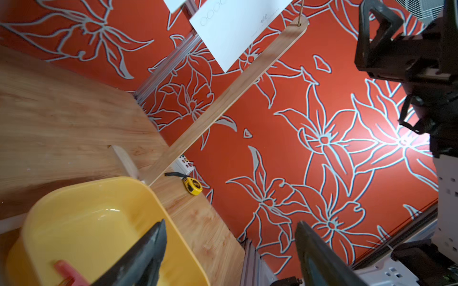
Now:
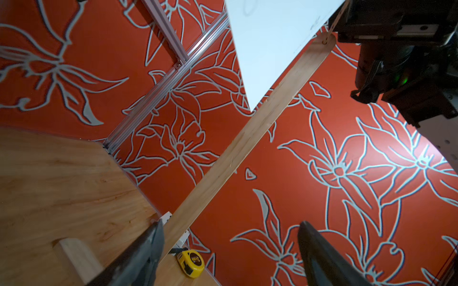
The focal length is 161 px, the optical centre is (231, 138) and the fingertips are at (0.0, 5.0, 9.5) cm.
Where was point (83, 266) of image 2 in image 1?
[125, 161]
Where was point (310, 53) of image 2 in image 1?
[285, 32]
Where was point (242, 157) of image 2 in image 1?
[227, 106]
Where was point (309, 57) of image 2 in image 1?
[285, 36]
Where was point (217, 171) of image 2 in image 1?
[208, 114]
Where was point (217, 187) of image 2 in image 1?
[206, 123]
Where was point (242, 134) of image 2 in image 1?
[228, 90]
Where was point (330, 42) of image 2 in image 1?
[304, 24]
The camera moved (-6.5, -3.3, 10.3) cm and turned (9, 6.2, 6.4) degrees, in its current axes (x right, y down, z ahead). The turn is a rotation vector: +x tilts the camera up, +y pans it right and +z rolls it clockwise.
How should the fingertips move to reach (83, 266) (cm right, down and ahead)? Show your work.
Same point in image 1: (125, 161)
Lens distortion: small, but non-square pixels can throw off triangulation
Depth by eye: about 22.3 cm
Right of the camera: about -20.6 cm
Down from the camera: about 16.7 cm
From the fingertips = (right, down, depth) - fingertips = (-20.6, 16.7, 22.3) - (0.0, 5.0, 9.5) = (-20.6, 11.7, 12.8) cm
Between the fingers? no
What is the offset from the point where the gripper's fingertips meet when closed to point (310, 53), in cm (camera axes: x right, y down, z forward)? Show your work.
Same point in image 1: (285, 32)
Lens distortion: small
Without the rotation = (285, 32) rotated by (-9, -6.2, -6.4) degrees = (253, 63)
Disparity in x = 253 - 310 = -57 px
Pixels from centre = 253 - 231 = 22 px
Depth = (focal length * move right - pixels from centre * move ahead) / disparity = (161 * (-6.5) - 22 * 10.3) / (-57) = (-1046.5 - 226.6) / (-57) = -1273.1 / (-57) = 22.3 cm
Right of the camera: about 11.0 cm
Down from the camera: about -11.0 cm
From the fingertips = (right, down, depth) - fingertips = (11.0, -11.0, 22.3) - (0.0, 5.0, 9.5) = (11.0, -16.0, 12.8) cm
Between the fingers? no
